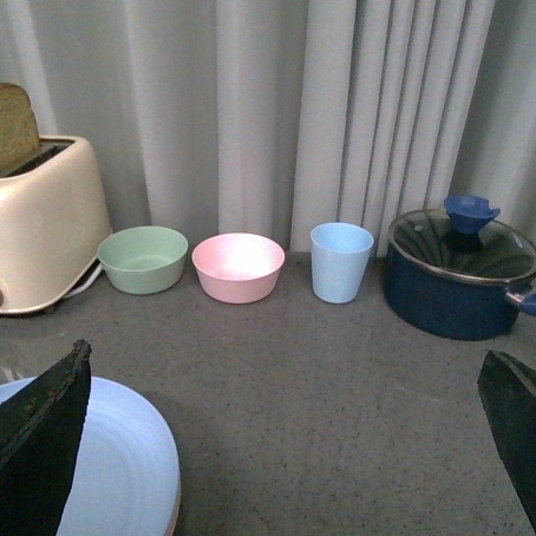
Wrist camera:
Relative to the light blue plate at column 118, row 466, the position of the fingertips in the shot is higher.
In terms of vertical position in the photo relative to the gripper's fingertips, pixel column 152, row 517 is further down.
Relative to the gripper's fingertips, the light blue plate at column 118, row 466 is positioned 0.106 meters to the left, 0.256 meters down and 0.160 meters forward.
